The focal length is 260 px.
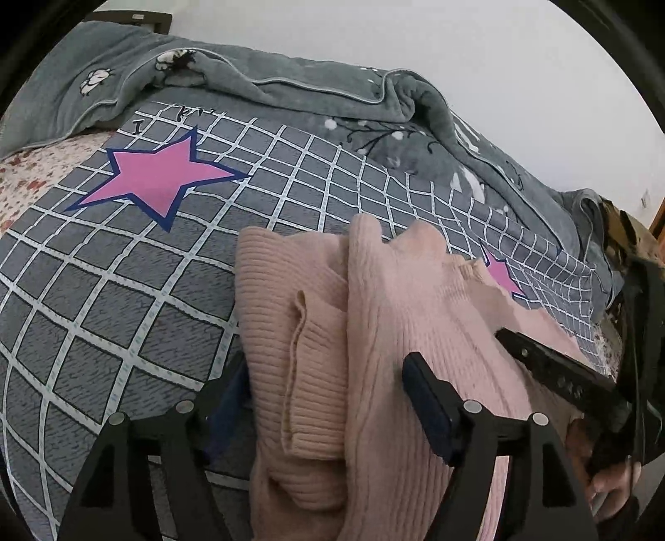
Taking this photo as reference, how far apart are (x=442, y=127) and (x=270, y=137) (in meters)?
0.307

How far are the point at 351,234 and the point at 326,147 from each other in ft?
0.719

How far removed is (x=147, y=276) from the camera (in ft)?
0.402

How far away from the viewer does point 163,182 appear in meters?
0.188

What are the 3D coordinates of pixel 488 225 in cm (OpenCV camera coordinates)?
(29.5, -11.8, 39.6)

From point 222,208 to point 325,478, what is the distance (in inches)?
7.98

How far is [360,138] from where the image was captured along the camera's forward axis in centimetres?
35.9

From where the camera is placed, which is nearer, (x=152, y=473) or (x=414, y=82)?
(x=152, y=473)

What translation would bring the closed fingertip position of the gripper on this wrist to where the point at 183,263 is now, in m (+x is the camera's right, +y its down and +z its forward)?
(-0.090, -0.051, 0.010)

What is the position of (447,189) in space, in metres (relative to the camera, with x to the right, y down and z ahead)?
(0.206, -0.174, 0.384)

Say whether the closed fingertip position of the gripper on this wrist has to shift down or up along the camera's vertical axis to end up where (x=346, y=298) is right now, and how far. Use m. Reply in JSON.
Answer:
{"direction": "up", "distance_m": 0.030}

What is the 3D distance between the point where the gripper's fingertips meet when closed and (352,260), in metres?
0.058

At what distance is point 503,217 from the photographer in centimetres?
38.8

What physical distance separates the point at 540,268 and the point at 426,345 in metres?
0.514

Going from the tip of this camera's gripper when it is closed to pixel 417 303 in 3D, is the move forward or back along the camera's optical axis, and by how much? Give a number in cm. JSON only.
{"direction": "forward", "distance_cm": 2.3}

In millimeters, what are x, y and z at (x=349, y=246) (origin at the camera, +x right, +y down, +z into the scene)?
(14, -28, 164)

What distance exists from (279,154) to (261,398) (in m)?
0.298

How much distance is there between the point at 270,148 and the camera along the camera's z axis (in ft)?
0.941

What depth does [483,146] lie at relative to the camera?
0.447m

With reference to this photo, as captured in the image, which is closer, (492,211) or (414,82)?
(414,82)

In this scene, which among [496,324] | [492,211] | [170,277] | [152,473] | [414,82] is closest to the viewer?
[152,473]

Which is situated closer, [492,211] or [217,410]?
[217,410]

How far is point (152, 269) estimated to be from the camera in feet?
0.417

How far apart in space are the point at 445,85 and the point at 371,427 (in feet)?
2.910

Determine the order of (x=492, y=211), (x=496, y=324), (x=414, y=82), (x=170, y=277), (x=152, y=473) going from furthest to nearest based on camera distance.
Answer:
1. (x=492, y=211)
2. (x=414, y=82)
3. (x=496, y=324)
4. (x=170, y=277)
5. (x=152, y=473)

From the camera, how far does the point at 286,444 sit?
0.251ft

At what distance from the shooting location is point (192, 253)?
0.150 meters
